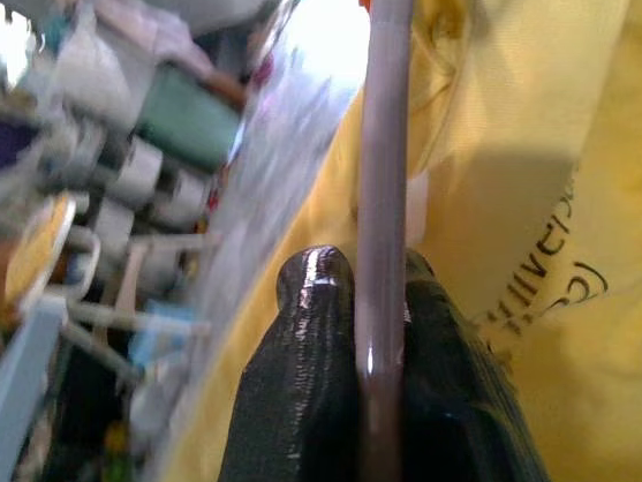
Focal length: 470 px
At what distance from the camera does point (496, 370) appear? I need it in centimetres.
6.3 centimetres, roughly.
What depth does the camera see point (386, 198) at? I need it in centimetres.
Looks like 6.7 centimetres.
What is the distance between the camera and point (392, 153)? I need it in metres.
0.067 metres from the camera.
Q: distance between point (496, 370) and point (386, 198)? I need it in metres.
Somewhere around 0.028 metres.
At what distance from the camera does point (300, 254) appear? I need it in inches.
3.2 inches or so.
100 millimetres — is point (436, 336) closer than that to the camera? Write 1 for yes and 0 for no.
1
